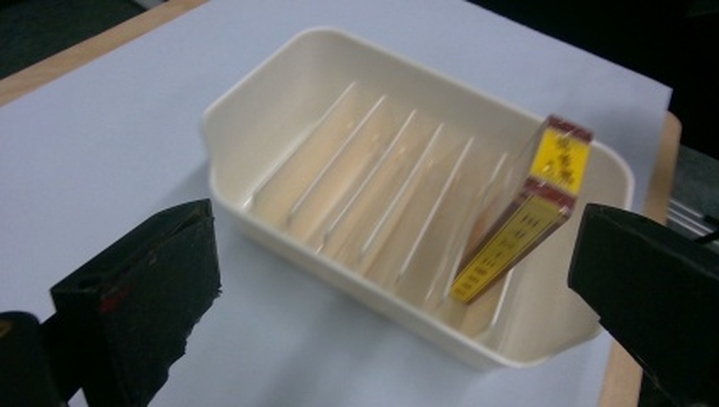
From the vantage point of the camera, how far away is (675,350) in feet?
0.22

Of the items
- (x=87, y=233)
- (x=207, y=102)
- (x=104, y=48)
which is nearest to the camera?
(x=87, y=233)

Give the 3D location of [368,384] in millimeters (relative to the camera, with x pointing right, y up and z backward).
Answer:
(7, -111, -224)

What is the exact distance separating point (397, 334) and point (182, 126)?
24.8cm

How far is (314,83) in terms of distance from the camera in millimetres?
286

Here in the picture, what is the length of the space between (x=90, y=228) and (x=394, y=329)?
22.4 cm

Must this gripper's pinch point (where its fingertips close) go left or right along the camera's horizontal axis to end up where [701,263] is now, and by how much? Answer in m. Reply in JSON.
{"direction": "right", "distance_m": 0.048}

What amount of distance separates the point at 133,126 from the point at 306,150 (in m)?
0.17

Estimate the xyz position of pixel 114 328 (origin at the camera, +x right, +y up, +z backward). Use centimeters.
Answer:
(-3.8, -2.0, -5.7)

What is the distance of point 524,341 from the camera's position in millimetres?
223

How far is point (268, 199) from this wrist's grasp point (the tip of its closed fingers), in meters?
0.13

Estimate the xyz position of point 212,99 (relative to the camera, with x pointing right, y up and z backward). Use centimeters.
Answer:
(-13.5, 9.6, -34.0)

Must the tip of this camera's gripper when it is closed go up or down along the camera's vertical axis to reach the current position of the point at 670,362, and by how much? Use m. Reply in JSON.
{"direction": "down", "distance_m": 0.023}

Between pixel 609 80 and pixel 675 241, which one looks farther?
pixel 609 80

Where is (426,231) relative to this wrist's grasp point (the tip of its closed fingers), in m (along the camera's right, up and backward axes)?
(0.041, -0.015, -0.165)

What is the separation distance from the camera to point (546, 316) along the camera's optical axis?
8.64 inches

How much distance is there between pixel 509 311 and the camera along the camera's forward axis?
254mm

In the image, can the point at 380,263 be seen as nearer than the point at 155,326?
No

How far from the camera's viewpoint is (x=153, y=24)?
1.343ft

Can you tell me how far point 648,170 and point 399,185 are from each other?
25.8 centimetres

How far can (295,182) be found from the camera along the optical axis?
0.787 feet

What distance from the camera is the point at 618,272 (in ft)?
0.25

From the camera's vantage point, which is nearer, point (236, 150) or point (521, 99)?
point (236, 150)

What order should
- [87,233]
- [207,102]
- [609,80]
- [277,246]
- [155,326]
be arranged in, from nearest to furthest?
[155,326]
[277,246]
[87,233]
[207,102]
[609,80]

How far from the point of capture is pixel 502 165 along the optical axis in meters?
0.26

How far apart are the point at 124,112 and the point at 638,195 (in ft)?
1.54
